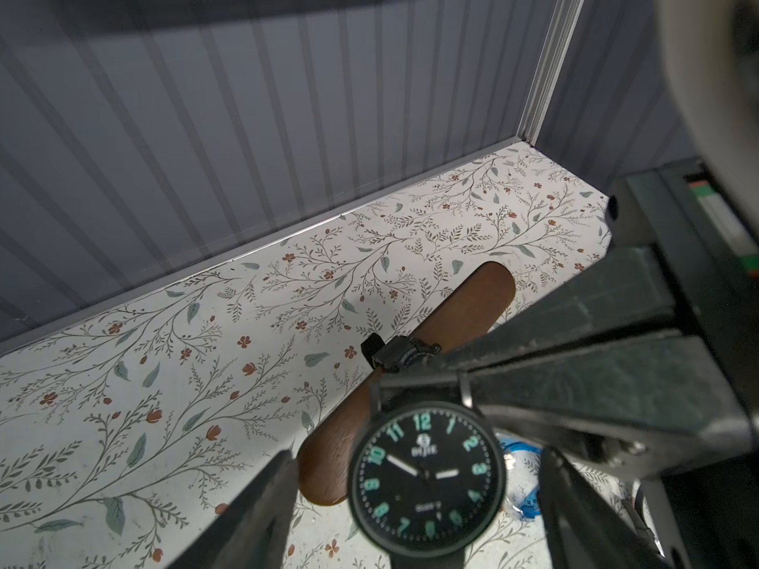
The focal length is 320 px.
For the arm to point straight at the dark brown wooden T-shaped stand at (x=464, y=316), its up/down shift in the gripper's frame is 65 millimeters down.
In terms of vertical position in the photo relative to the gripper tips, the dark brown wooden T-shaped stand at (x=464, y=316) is further up.
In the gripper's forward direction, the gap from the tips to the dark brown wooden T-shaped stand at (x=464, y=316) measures 178 millimeters.
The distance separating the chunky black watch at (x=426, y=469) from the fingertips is 21 millimeters.
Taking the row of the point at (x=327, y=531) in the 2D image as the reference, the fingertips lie above it.
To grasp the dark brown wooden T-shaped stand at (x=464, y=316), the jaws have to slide right.
